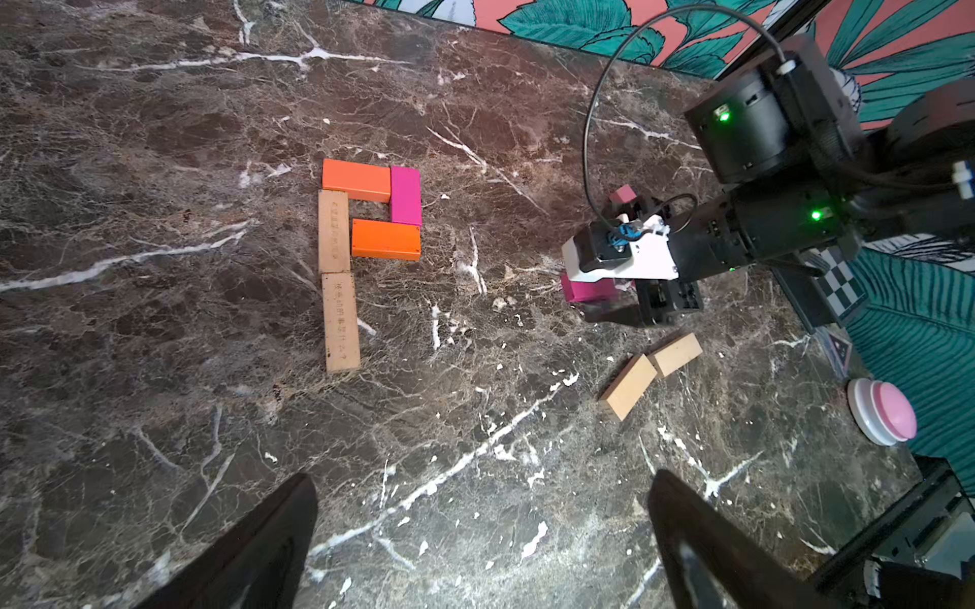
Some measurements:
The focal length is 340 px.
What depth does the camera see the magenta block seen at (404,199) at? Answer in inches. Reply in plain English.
It's 12.9 inches away.

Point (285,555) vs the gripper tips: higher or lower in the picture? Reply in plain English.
In the picture, point (285,555) appears lower than the gripper tips.

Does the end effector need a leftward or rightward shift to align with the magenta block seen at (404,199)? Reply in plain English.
Left, I think.

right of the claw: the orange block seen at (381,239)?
no

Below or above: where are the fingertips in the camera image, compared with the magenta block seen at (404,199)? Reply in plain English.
In the camera image, the fingertips are below the magenta block seen at (404,199).

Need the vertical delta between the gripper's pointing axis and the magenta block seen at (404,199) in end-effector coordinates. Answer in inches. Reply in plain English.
You need 0.7 inches up.

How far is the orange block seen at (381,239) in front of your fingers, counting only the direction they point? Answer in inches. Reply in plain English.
Estimated 9.2 inches.

